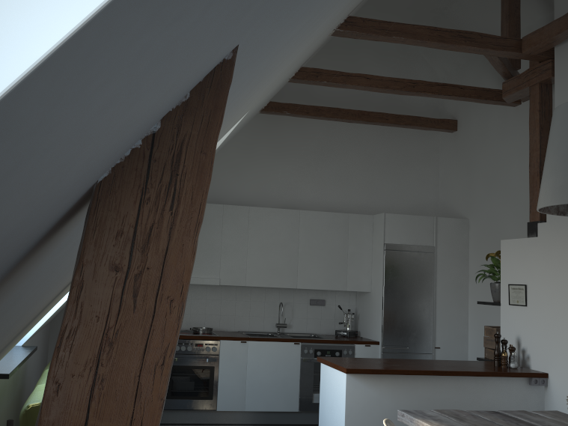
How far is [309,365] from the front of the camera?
7.28 m

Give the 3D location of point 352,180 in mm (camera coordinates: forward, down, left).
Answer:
(8407, -416, -854)

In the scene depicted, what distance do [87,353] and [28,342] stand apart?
4978 mm

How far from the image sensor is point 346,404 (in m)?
4.99

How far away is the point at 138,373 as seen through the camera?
85 cm

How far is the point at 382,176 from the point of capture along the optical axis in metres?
8.51

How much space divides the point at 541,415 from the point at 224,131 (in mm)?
2686

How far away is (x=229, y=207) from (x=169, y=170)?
6641mm

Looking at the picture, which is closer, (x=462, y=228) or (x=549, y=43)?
(x=549, y=43)

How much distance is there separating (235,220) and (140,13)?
23.4ft

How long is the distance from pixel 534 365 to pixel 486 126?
3.10 m

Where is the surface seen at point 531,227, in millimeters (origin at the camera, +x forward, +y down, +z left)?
(5731, 125, -2090)

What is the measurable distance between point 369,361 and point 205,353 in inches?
86.0

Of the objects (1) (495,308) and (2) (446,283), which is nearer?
(1) (495,308)

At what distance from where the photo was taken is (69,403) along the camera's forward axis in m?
0.82

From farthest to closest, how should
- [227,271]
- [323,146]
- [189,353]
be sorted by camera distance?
[323,146], [227,271], [189,353]

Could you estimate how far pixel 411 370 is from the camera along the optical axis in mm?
5093

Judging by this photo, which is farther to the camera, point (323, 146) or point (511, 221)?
point (323, 146)

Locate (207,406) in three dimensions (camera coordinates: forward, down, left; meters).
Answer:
(6.98, 2.03, 0.80)

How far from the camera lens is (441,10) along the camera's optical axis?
781 centimetres

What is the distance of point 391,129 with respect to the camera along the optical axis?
860 centimetres

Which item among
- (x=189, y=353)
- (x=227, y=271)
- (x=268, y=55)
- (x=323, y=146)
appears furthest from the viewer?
(x=323, y=146)

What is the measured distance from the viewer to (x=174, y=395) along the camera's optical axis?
6.90 m
